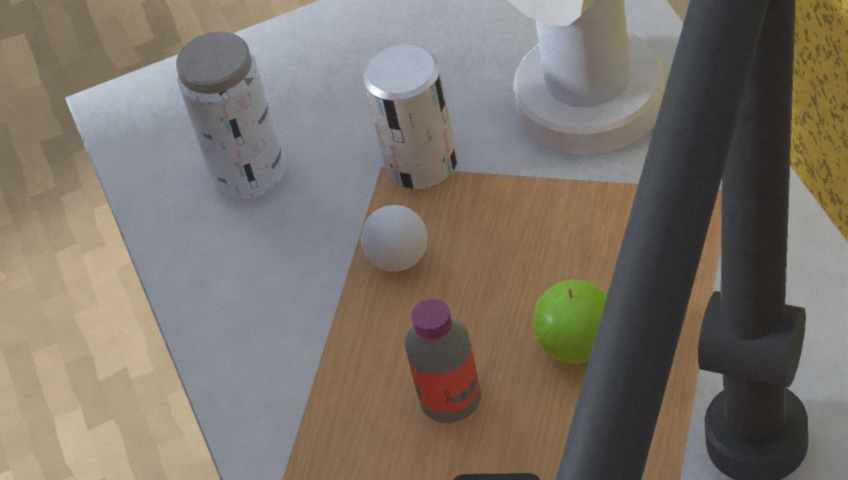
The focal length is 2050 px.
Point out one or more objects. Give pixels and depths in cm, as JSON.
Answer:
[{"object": "can", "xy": [411, 116], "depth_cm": 174.3}, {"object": "jar", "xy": [230, 115], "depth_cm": 175.5}]

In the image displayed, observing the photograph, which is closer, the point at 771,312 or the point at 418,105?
the point at 771,312

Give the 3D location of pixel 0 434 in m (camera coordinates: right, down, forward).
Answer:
(-0.532, 0.244, 2.575)

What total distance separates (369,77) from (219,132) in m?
0.14

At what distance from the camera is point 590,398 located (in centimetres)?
112.0

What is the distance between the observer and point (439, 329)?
1.58 metres

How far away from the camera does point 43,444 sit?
8.382 feet

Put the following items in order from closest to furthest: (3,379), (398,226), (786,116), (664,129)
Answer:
(664,129) → (786,116) → (398,226) → (3,379)

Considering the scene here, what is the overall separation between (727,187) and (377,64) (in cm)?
45.6

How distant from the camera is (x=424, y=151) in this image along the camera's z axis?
1.78 m

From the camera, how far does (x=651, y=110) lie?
1.80 metres

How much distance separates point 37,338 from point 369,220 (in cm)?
105.0

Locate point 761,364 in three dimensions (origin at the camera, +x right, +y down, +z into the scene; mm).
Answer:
(241, 89, 1462)

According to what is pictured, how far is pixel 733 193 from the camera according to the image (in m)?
1.38

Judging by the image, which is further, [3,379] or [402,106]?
[3,379]

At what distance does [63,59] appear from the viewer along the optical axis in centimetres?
301.3

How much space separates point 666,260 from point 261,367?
2.107 feet

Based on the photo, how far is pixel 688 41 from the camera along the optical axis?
1193 mm
